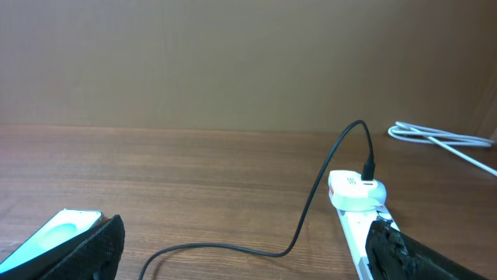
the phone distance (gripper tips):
0.352 m
